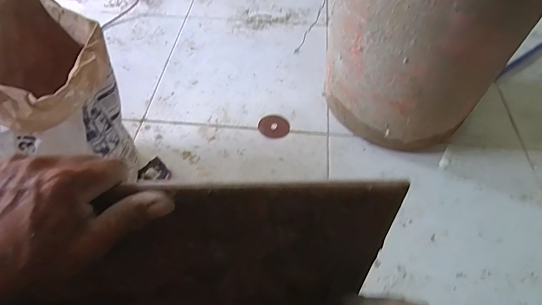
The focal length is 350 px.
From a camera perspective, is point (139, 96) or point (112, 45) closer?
point (139, 96)

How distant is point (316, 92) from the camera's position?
103.5 cm

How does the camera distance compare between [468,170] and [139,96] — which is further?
[139,96]

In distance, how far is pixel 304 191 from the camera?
0.26 metres

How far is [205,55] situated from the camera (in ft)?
3.75

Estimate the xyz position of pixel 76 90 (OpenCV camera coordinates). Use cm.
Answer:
(-28.0, -8.9, 50.7)

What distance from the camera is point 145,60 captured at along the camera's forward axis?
3.702 feet

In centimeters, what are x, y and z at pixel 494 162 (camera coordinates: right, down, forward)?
(56.2, 2.4, 88.7)

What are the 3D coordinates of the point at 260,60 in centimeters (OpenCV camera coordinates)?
(-3.2, -28.7, 110.5)

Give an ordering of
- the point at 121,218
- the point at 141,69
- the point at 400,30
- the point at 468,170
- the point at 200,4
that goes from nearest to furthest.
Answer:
the point at 121,218 < the point at 400,30 < the point at 468,170 < the point at 141,69 < the point at 200,4

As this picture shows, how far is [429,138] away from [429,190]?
4.94 inches

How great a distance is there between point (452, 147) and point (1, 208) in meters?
0.94

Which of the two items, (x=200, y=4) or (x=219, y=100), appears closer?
(x=219, y=100)

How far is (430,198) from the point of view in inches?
32.03

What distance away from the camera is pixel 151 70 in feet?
3.58

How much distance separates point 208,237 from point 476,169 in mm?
795

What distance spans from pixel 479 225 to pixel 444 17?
468mm

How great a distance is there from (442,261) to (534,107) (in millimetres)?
617

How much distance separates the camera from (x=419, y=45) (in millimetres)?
632

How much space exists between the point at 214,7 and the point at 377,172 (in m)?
0.88

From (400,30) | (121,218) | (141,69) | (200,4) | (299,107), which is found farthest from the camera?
(200,4)

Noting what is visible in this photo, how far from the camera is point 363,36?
27.29 inches

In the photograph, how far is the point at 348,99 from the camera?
0.84 meters
